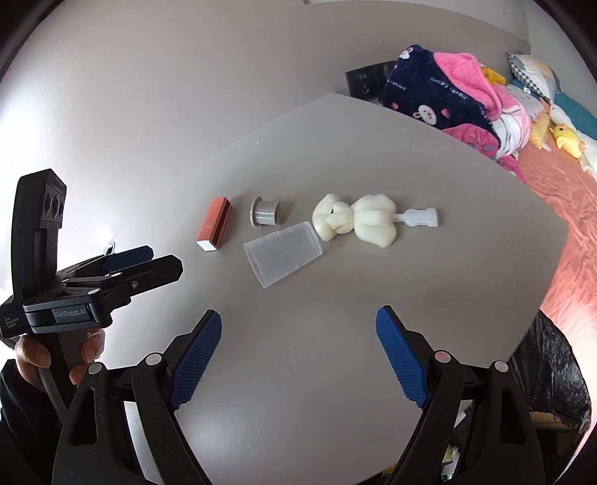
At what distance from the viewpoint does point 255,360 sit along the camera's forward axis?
0.168 metres

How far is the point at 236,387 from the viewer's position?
15.9cm

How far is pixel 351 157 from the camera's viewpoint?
0.265m

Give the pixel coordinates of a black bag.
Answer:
[549,377]

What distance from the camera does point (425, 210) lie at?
178 mm

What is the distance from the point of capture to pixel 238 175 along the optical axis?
1.036 feet

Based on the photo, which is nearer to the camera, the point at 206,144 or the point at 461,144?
the point at 461,144

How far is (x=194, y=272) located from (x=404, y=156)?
0.283m

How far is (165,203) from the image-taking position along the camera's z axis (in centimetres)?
35.2

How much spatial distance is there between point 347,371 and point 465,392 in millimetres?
99

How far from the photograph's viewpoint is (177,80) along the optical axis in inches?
10.04

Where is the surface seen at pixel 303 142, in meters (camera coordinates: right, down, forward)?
(0.006, -0.162, 0.315)

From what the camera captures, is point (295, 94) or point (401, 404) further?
point (295, 94)

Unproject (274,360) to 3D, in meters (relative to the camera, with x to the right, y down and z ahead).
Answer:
(-0.020, 0.086, 0.164)

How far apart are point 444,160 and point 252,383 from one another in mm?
308

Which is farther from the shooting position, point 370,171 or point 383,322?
point 370,171

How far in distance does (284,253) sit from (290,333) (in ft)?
0.246

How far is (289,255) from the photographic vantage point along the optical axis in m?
0.211
